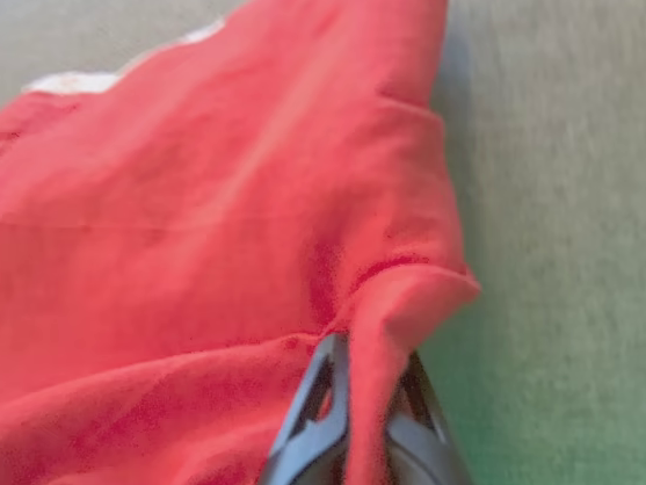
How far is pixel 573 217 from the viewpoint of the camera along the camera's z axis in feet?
0.405

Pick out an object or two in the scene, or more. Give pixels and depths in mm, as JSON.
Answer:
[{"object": "red garment", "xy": [169, 276], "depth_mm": 114}]

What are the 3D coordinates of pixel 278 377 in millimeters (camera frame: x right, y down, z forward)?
(-8, 24, 100)

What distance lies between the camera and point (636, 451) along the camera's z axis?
10.2cm

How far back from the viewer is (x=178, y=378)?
0.338 ft

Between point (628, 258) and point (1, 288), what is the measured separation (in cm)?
13.8

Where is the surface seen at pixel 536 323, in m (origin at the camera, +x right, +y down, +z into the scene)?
(0.046, 0.017, 0.119)

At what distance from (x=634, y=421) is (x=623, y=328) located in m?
0.018

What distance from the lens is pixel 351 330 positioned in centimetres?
9.0

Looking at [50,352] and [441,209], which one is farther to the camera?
[50,352]

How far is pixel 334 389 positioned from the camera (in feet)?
0.274

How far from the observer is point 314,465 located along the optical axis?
71 mm

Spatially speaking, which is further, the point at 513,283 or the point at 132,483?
the point at 513,283

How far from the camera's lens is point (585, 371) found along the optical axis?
0.111 m

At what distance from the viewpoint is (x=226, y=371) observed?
0.102 m

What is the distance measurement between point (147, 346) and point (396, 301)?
5.5cm

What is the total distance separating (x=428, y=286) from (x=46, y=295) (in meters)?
0.086

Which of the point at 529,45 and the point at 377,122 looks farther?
the point at 529,45
